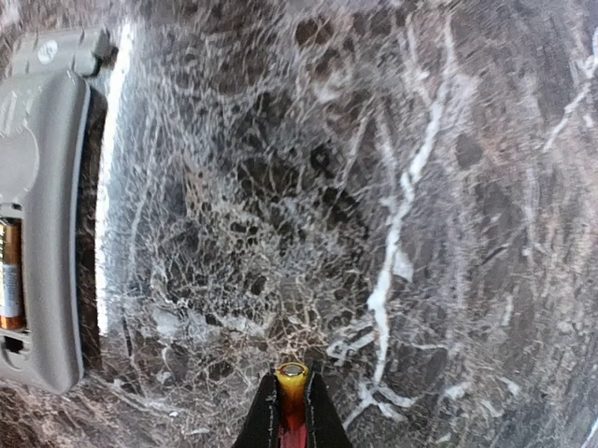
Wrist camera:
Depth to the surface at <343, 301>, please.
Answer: About 12.1 centimeters
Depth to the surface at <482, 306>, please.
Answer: About 12.8 centimeters
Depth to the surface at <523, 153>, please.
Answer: About 12.8 centimeters
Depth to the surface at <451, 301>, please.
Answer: About 12.6 centimeters
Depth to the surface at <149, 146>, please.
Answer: About 11.2 centimeters
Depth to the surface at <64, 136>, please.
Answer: About 9.4 centimeters
